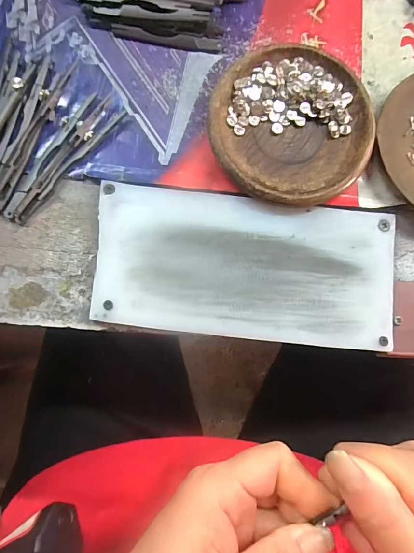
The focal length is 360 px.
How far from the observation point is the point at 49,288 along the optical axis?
0.778 ft

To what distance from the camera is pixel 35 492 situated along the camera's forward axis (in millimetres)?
332

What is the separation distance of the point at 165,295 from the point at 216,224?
0.193 feet

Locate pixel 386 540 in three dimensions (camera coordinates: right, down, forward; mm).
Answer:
(74, 109, 151)

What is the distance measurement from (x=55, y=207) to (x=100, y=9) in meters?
0.14

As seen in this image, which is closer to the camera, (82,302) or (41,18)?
(82,302)

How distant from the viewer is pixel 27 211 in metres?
0.24

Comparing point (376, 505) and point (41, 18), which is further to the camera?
point (41, 18)

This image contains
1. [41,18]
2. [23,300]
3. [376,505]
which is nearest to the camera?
[376,505]

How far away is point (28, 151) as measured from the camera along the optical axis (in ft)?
0.81

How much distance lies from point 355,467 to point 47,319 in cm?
19.2

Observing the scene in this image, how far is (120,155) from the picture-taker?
251 mm

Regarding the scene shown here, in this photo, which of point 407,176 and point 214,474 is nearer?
point 214,474

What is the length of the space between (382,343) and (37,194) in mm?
246

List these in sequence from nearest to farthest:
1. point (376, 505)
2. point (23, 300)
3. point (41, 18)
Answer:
point (376, 505) → point (23, 300) → point (41, 18)

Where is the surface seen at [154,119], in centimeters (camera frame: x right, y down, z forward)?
(-3.7, -11.1, 25.8)

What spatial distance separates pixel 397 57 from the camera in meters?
0.28

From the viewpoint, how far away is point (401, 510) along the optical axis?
15.4 cm

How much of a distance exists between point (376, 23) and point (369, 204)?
148mm

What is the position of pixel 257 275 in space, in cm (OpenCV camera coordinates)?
(3.3, 0.0, 23.8)

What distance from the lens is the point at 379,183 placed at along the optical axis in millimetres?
261

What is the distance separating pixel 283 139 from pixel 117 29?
14.2cm

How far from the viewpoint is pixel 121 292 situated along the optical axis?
232 mm
